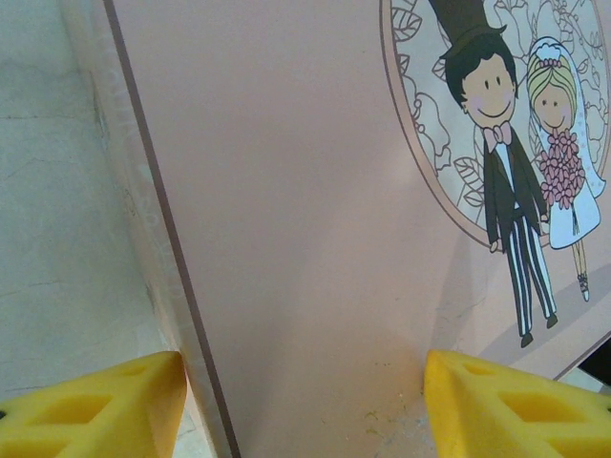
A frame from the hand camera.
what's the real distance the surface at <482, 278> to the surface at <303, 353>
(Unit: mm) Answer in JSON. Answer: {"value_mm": 56}
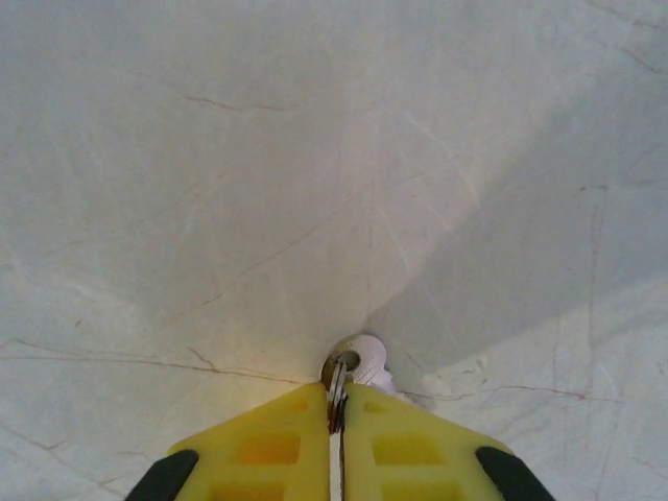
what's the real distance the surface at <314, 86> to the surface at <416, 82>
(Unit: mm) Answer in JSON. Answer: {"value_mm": 18}
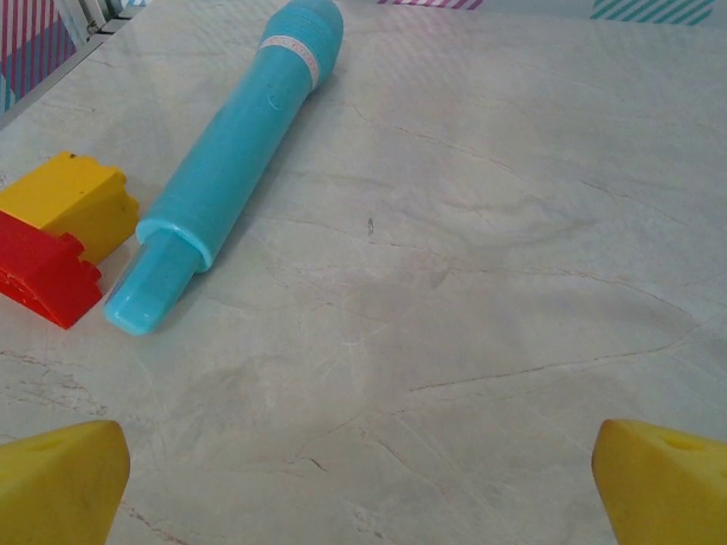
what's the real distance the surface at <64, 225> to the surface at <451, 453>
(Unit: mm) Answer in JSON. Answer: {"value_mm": 164}
